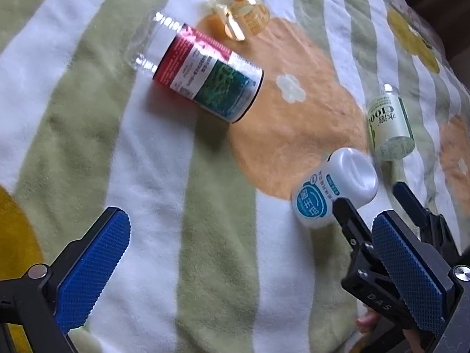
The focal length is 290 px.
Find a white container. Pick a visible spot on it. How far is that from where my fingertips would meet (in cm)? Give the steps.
Where the fingertips would meet: pixel (250, 211), depth ≈ 13.1 cm
White container: pixel (346, 173), depth ≈ 25.4 cm
Forward = object depth - fingertip depth = 25.4 - 13.1 = 12.3 cm
Right of the fingertips ≈ 8.8 cm
Down from the fingertips ≈ -0.1 cm
Total distance = √(forward² + right² + down²) = √(12.3² + 8.8² + (-0.1)²) = 15.1 cm
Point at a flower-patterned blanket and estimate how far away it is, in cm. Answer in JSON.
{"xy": [11, 156], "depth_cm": 16.2}
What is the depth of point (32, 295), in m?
0.050
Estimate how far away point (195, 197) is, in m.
0.238
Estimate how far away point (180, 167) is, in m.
0.239
